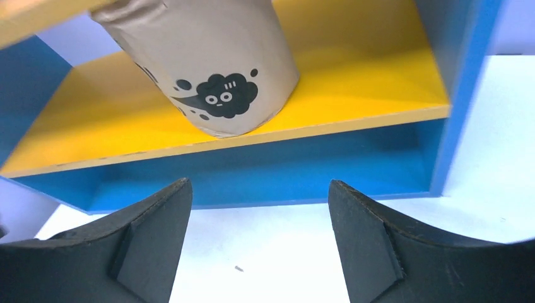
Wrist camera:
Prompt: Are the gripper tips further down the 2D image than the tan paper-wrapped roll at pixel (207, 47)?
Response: yes

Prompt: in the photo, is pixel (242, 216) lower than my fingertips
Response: yes

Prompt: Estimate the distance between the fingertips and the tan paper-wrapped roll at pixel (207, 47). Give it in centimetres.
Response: 8.4 centimetres

